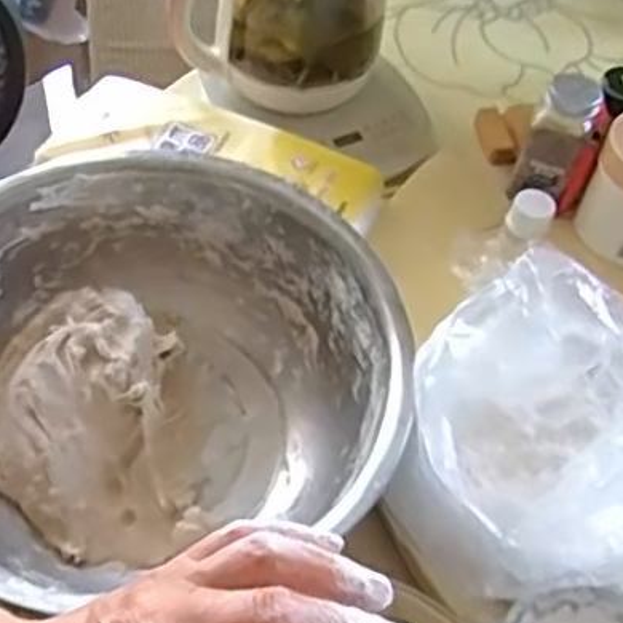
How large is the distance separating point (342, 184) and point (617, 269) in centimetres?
25.2

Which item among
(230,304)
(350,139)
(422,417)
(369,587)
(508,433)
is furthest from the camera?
(350,139)

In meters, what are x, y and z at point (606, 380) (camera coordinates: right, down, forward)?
(0.218, 0.052, 0.724)

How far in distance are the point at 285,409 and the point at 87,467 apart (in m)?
0.17

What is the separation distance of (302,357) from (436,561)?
211 millimetres

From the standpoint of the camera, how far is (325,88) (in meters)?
0.91

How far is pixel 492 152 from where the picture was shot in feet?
2.92

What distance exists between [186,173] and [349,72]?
0.768ft

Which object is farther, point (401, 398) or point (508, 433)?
point (508, 433)

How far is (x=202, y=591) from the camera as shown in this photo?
0.32 meters

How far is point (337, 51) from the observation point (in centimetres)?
87.5

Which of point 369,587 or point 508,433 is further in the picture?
point 508,433

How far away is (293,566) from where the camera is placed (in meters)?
0.33

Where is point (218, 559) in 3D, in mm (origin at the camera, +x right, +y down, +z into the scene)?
(-34, 89, 330)

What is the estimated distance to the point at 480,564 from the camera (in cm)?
59.4

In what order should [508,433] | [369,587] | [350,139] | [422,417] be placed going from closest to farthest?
[369,587] → [422,417] → [508,433] → [350,139]

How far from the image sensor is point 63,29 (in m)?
1.28

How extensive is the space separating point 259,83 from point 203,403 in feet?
1.13

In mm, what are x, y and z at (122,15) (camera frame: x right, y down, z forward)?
(-265, -414, 1263)

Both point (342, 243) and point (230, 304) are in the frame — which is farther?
point (230, 304)

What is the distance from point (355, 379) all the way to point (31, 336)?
0.840 feet

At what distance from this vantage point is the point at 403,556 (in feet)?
2.14

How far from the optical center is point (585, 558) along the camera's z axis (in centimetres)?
55.1
